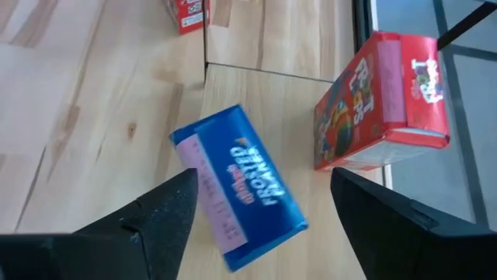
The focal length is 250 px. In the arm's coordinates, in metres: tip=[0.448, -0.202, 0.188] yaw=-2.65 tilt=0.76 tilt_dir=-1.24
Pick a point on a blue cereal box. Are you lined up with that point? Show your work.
Blue cereal box: pixel (237, 187)
Going straight down, the gripper lands at: (268, 184)
Offset right in the picture ≈ -0.014 m
Offset up in the picture ≈ -0.001 m
Picture right, in the arm's axes = (cos(yaw), sin(yaw)) = (cos(-2.65), sin(-2.65)) = (-0.882, -0.472)
Picture up, in the arm's axes = (-sin(yaw), cos(yaw)) = (0.472, -0.882)
Move = offset right × picture right + offset up × picture up = -0.014 × (-0.882, -0.472) + (-0.001) × (0.472, -0.882) = (0.012, 0.007) m
Goal = tip + move = (0.448, -0.202) + (0.012, 0.007) = (0.460, -0.195) m
Distance to move = √(0.012² + 0.007²) = 0.014 m
Lined up (within 0.02 m)? 0.014 < 0.02, so yes
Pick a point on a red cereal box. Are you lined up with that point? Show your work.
Red cereal box: pixel (384, 101)
Going straight down, the gripper lands at: (268, 184)
Offset right in the picture ≈ 0.072 m
Offset up in the picture ≈ 0.051 m
Picture right, in the arm's axes = (cos(yaw), sin(yaw)) = (cos(-2.65), sin(-2.65)) = (-0.882, -0.472)
Picture up, in the arm's axes = (-sin(yaw), cos(yaw)) = (0.472, -0.882)
Move = offset right × picture right + offset up × picture up = 0.072 × (-0.882, -0.472) + 0.051 × (0.472, -0.882) = (-0.039, -0.079) m
Goal = tip + move = (0.448, -0.202) + (-0.039, -0.079) = (0.409, -0.281) m
Distance to move = √((-0.039)² + (-0.079)²) = 0.088 m
Lined up (within 0.02 m)? 0.088 ≥ 0.02, so no
